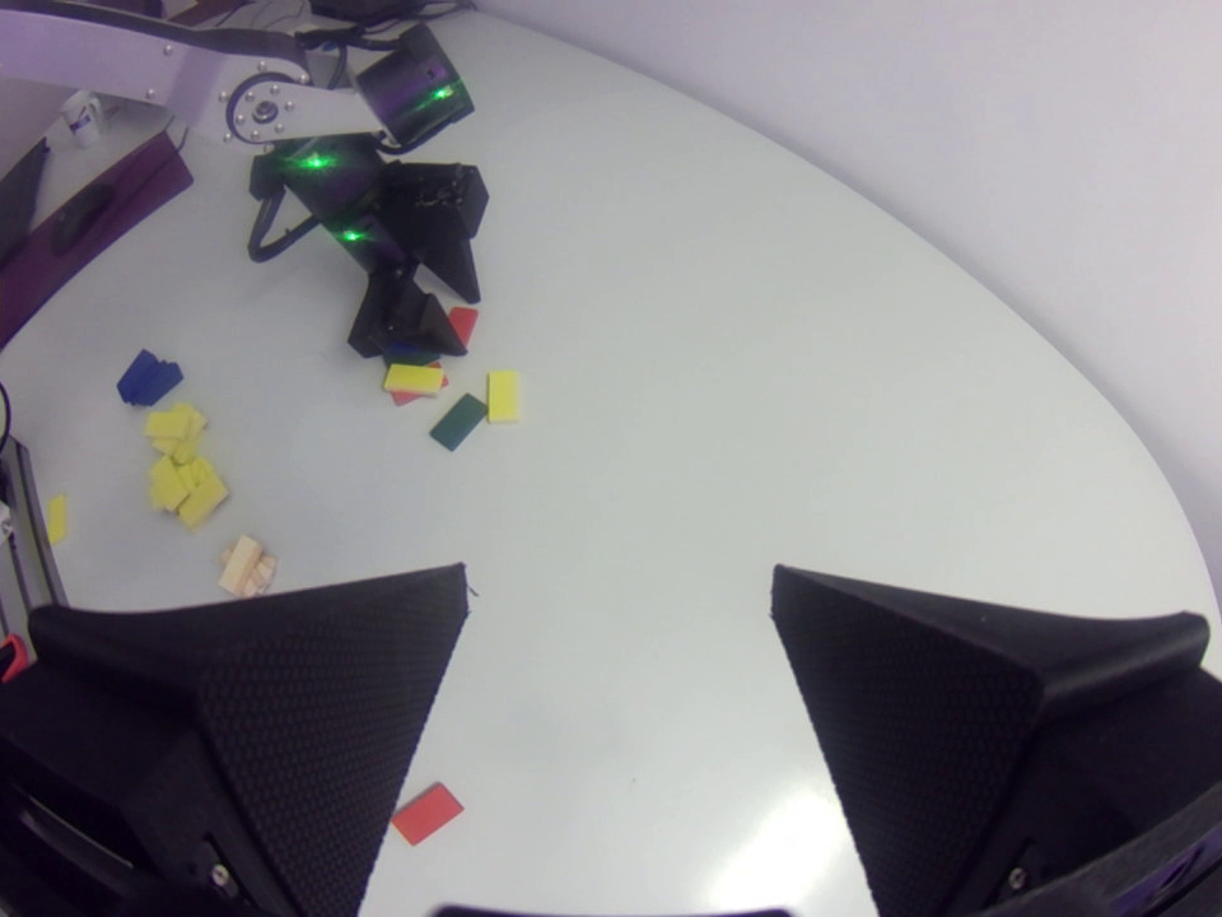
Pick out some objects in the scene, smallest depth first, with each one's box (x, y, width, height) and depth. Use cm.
red block: [392, 782, 71, 64], 27.3 cm
wooden block: [219, 535, 43, 60], 32.0 cm
yellow block: [149, 456, 43, 56], 32.3 cm
yellow block: [178, 475, 50, 56], 33.1 cm
wooden block: [144, 410, 47, 31], 33.8 cm
wooden block: [430, 394, 56, 57], 40.3 cm
yellow block: [383, 363, 61, 33], 40.5 cm
yellow block: [486, 371, 33, 52], 41.0 cm

